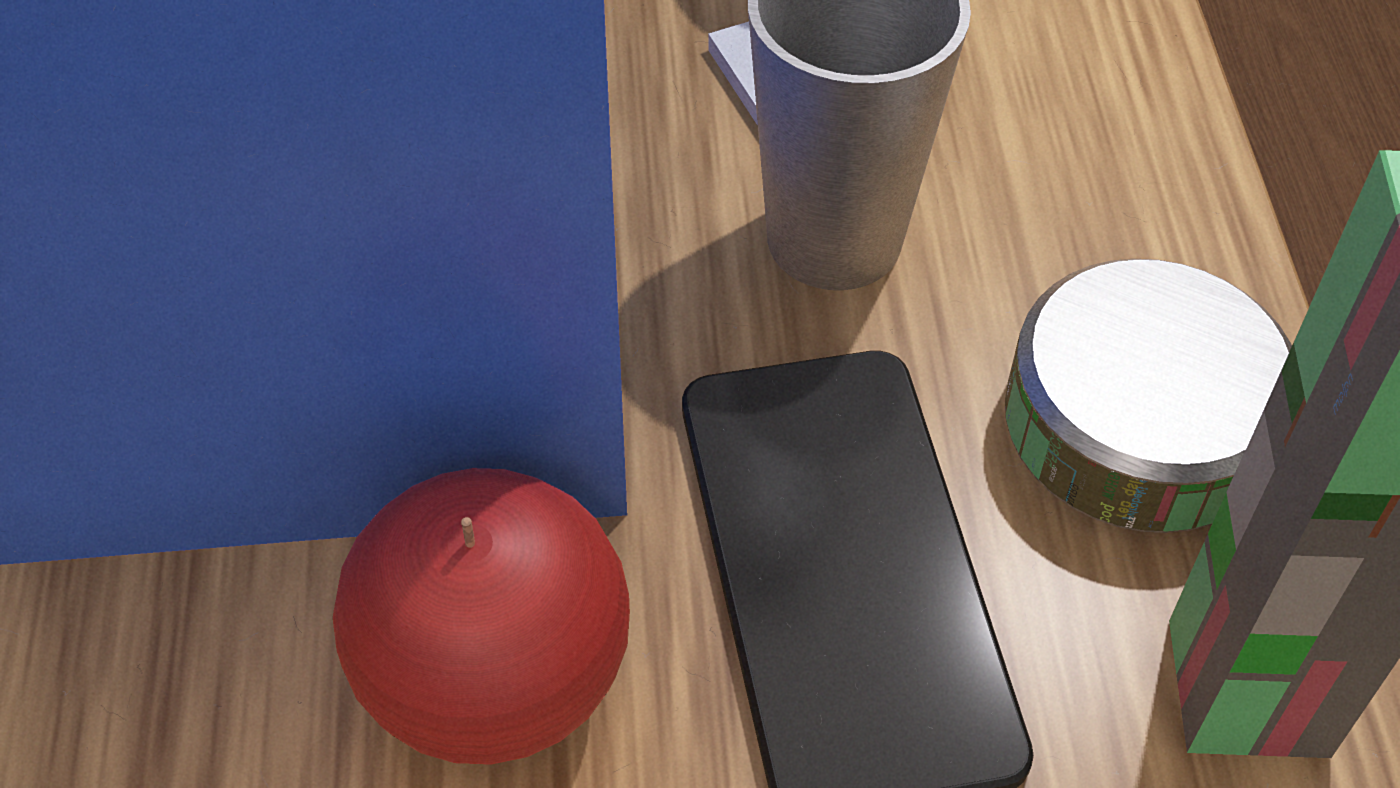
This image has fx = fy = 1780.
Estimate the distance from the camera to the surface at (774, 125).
54 centimetres.

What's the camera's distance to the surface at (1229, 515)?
46 centimetres.

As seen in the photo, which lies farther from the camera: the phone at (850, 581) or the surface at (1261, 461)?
The phone at (850, 581).

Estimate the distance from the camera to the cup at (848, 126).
52 centimetres.

